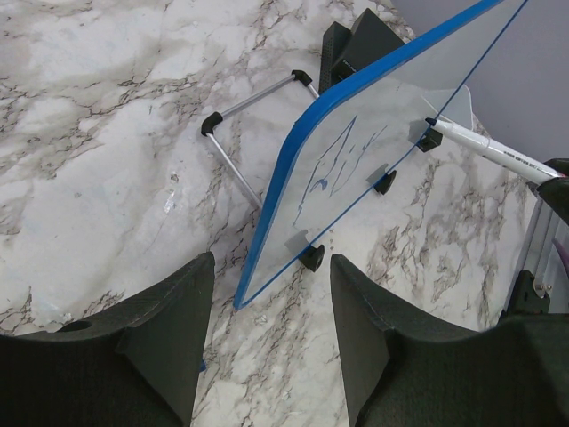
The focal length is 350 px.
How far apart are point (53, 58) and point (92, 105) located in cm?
4.6

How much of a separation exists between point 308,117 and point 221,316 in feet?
0.72

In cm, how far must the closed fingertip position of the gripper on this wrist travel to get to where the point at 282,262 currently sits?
13.5

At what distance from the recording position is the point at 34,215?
0.797 feet

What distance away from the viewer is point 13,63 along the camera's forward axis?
26.0 centimetres

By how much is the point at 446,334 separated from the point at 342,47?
0.40 m

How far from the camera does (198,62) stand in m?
0.34

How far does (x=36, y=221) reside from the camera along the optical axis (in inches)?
9.54

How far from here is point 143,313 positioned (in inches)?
3.31

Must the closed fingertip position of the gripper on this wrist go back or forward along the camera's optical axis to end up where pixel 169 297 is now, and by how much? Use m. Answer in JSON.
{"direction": "back", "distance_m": 0.054}

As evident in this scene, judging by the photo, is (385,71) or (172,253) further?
(172,253)

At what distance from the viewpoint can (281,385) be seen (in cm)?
30.2

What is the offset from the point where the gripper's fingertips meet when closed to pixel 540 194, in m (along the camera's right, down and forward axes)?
(0.145, -0.032, 0.039)

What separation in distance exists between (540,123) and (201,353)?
0.65 meters

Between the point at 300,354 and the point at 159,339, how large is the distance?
256 mm

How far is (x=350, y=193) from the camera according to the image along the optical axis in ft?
0.98

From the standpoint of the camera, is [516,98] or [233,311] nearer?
[233,311]

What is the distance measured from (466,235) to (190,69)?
0.41 meters

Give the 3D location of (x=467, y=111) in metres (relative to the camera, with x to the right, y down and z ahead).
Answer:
(0.223, -0.132, 0.429)

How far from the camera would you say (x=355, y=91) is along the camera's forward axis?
0.12m

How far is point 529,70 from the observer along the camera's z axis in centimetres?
52.0

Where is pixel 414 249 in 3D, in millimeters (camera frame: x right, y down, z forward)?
(155, 39, 424)

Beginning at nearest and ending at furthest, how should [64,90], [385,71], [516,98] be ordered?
[385,71] → [64,90] → [516,98]

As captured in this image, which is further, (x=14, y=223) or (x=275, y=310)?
(x=275, y=310)

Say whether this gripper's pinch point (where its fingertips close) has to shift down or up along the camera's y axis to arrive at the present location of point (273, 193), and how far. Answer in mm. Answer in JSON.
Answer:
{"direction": "up", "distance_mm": 29}

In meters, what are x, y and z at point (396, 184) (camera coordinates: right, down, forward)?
(0.137, -0.042, 0.436)

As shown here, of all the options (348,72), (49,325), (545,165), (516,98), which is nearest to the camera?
(545,165)
